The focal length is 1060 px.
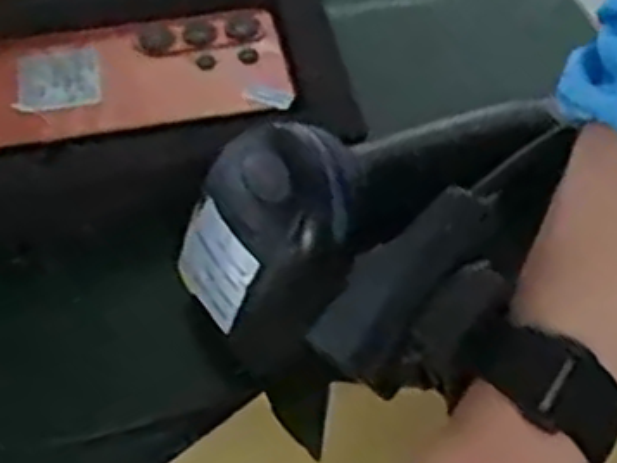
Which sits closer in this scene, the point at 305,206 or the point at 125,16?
the point at 305,206

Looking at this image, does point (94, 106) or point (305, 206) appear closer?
point (305, 206)

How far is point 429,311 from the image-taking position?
1.097ft

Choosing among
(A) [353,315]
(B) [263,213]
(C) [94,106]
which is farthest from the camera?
(C) [94,106]

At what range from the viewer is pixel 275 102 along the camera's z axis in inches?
19.18

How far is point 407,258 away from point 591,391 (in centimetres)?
7.3

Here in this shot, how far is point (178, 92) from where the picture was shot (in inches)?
19.43

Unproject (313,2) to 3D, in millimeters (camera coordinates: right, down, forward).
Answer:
(3, -120, 566)

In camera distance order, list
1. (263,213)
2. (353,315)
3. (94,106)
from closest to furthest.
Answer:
1. (353,315)
2. (263,213)
3. (94,106)

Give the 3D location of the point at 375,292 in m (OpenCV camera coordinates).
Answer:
(0.022, 0.020, 0.340)

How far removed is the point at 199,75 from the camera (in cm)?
50.6

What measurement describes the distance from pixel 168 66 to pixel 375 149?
144 mm

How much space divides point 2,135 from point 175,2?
0.12 m

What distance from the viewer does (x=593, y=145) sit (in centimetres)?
34.0

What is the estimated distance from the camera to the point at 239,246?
1.267 ft

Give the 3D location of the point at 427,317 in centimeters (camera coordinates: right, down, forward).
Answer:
(3.8, 2.7, 33.4)

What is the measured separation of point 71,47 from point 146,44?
3.4 centimetres

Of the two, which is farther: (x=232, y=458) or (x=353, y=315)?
(x=232, y=458)

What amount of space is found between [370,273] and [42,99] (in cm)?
22.0

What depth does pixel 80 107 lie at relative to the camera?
49.3 centimetres

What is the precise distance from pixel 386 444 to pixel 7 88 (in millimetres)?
244

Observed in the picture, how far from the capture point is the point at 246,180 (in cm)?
38.1

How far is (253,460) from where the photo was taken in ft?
1.25
